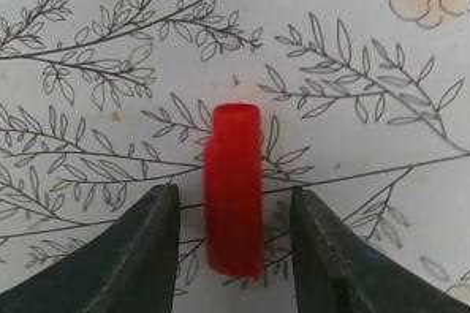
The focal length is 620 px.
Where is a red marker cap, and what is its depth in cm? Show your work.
Pixel: (231, 177)
Endpoints: (231, 103), (234, 275)
Size in the image = √((234 - 231)² + (275 - 103)²) = 172 px
Real size ≈ 4.2 cm
Depth = focal length · real size / size in the image = 620 · 4.2 / 172 = 15.1 cm
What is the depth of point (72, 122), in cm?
14.8
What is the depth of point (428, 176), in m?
0.149
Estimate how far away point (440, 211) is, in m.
0.151
